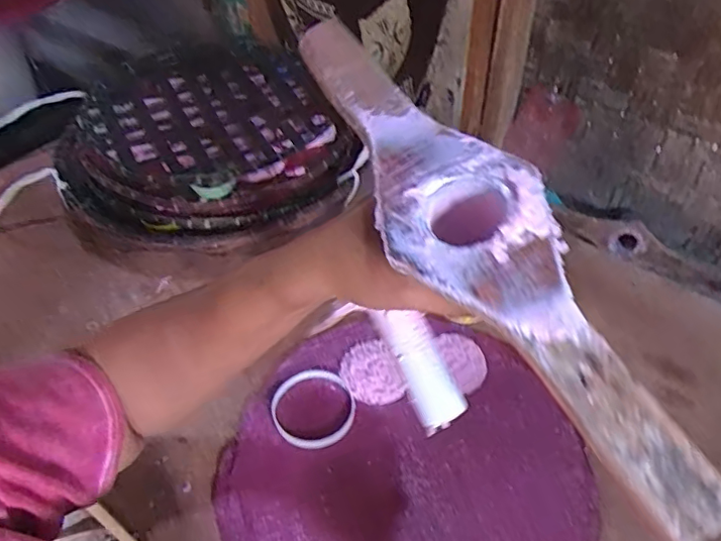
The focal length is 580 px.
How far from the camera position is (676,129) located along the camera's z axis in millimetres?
845

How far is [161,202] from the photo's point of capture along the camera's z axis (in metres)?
0.722

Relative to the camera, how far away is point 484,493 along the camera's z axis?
0.577 meters

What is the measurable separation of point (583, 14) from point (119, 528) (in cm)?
87.0

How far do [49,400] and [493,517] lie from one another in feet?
1.386

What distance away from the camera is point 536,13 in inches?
33.43

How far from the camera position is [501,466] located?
1.937 ft

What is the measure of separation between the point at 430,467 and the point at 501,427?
8.9cm

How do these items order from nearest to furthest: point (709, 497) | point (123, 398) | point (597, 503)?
point (709, 497), point (123, 398), point (597, 503)

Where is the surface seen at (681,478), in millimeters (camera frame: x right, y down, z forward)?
(103, 67, 185)

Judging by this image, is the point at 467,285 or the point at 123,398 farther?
the point at 123,398

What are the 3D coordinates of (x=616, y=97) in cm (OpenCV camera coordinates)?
(38.8, -26.3, 87.4)

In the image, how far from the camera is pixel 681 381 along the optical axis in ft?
2.186

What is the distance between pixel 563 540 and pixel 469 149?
0.448 meters

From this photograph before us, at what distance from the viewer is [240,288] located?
1.072ft

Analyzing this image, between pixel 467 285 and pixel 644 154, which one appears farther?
pixel 644 154

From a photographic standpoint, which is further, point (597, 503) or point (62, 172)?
point (62, 172)

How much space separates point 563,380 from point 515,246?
0.179 ft

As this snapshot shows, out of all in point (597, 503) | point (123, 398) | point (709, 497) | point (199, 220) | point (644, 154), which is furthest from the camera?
point (644, 154)

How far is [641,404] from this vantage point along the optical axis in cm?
19.6

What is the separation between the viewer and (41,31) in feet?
4.953

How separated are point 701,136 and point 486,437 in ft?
1.823

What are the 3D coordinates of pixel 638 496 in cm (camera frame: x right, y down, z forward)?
(8.9, 7.2, 18.5)
